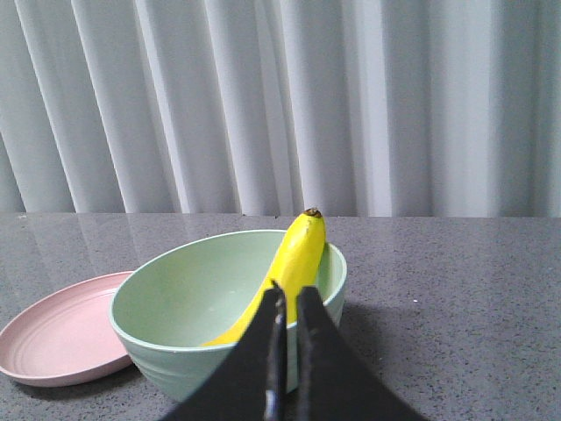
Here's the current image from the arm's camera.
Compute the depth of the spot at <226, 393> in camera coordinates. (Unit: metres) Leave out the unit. 0.07
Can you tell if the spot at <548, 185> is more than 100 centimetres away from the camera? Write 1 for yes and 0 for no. 0
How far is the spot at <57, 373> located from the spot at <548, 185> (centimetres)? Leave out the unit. 67
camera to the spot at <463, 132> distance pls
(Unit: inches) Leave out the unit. 25
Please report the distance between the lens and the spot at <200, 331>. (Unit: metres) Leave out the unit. 0.42
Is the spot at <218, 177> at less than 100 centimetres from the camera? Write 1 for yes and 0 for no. 1
